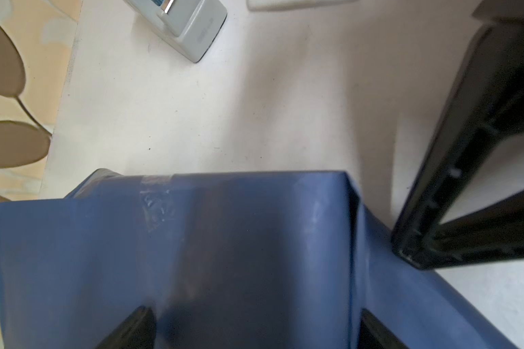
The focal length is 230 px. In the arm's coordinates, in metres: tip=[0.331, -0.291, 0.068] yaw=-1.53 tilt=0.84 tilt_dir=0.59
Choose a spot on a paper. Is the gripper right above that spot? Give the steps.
Paper: pixel (247, 237)
Where the gripper would land: (251, 324)
Offset right in the image ≈ 0.012 m
Offset up in the image ≈ 0.032 m
Image right, in the arm's axes = (cos(yaw), sin(yaw)) = (cos(-1.53), sin(-1.53)) = (0.041, -0.999)
Image up, in the arm's axes = (-sin(yaw), cos(yaw)) = (0.999, 0.041)
Move = offset right × image right + offset up × image up = 0.012 × (0.041, -0.999) + 0.032 × (0.999, 0.041) = (0.032, -0.011) m
Goal = tip + move = (0.331, -0.291) + (0.032, -0.011) = (0.363, -0.302) m
Length of the move = √(0.032² + (-0.011)²) = 0.034 m
Lined up (within 0.02 m)? 0.034 ≥ 0.02, so no
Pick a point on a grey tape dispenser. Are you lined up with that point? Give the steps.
Grey tape dispenser: pixel (183, 21)
Where the gripper would land: (251, 324)
Offset right in the image ≈ -0.074 m
Offset up in the image ≈ 0.201 m
Image right, in the arm's axes = (cos(yaw), sin(yaw)) = (cos(-1.53), sin(-1.53)) = (0.041, -0.999)
Image up, in the arm's axes = (-sin(yaw), cos(yaw)) = (0.999, 0.041)
Move = offset right × image right + offset up × image up = -0.074 × (0.041, -0.999) + 0.201 × (0.999, 0.041) = (0.198, 0.082) m
Goal = tip + move = (0.331, -0.291) + (0.198, 0.082) = (0.529, -0.209) m
Length of the move = √(0.198² + 0.082²) = 0.214 m
Lined up (within 0.02 m)? 0.214 ≥ 0.02, so no
